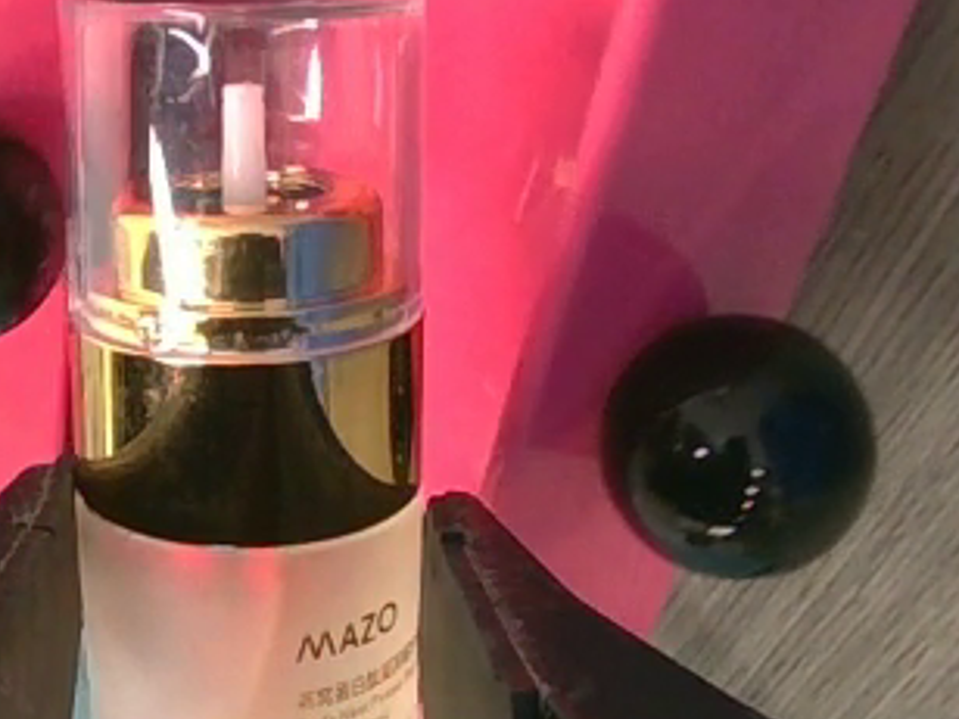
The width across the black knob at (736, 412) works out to 1.1 in.
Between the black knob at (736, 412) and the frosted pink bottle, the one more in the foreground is the frosted pink bottle.
